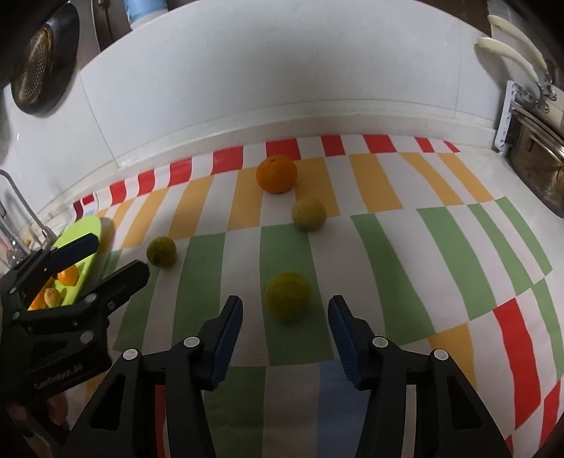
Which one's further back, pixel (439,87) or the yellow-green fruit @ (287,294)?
pixel (439,87)

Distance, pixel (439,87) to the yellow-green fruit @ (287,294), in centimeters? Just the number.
37.9

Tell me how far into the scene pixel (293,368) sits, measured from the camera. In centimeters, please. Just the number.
11.2

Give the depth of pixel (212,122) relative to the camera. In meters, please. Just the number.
0.258

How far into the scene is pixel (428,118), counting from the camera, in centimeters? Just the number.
24.3

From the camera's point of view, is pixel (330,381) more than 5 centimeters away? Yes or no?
yes

